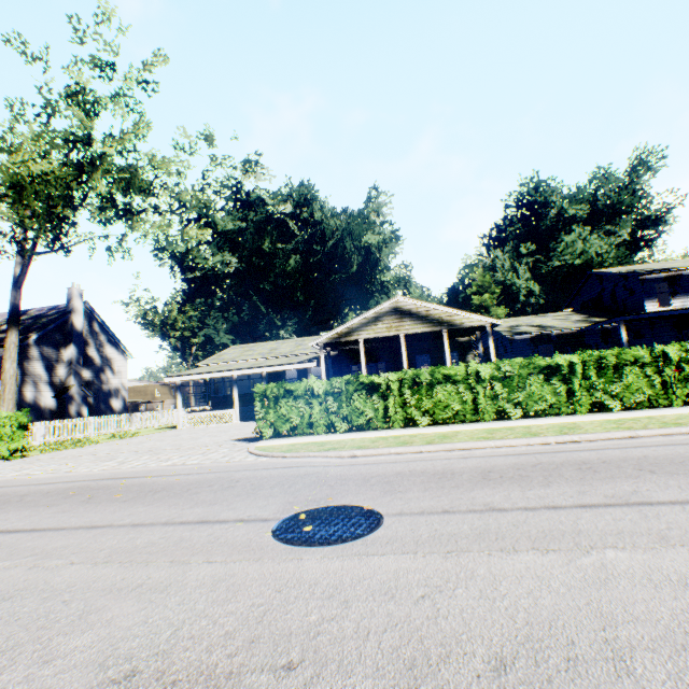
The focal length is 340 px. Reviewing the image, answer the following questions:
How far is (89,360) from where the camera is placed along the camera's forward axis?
30.3m

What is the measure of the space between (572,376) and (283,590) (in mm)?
10262

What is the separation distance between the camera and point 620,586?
2066mm

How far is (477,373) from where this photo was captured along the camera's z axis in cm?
1032

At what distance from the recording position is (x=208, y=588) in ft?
8.19

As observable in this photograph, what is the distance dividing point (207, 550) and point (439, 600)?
2135 mm

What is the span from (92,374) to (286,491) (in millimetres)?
33289

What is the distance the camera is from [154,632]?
2.05 meters

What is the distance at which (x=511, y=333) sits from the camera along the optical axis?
26.2 metres

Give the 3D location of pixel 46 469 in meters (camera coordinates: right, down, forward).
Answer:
(-7.70, 3.25, 8.91)

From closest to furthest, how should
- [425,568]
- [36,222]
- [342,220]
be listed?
[425,568] → [36,222] → [342,220]

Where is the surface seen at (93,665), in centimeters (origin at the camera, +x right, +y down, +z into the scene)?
(-133, 170, 183)

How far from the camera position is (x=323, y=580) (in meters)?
2.45

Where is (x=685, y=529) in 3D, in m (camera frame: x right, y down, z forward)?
(2.67, 1.45, 2.70)

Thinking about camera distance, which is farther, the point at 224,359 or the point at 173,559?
the point at 224,359

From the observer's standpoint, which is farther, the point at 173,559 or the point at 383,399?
the point at 383,399

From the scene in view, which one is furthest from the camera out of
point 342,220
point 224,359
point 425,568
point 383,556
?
point 342,220

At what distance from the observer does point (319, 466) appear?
641 centimetres

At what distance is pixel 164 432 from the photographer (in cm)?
2061

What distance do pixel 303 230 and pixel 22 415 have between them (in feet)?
160

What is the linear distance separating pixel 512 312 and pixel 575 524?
173ft

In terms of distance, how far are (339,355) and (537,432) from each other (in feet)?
60.1

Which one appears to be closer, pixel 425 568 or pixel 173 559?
pixel 425 568
